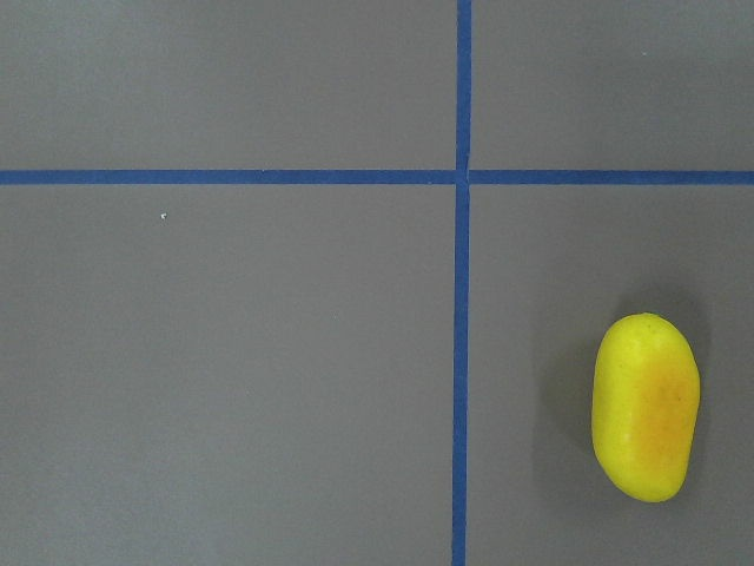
Question: Where along the depth axis is the whole mango at pixel (645, 407), counting from the camera? Measure in cm. Digits only.
Answer: 33.1

Question: I need the length of the whole mango at pixel (645, 407). Measure in cm. Digits only.
Answer: 11.6

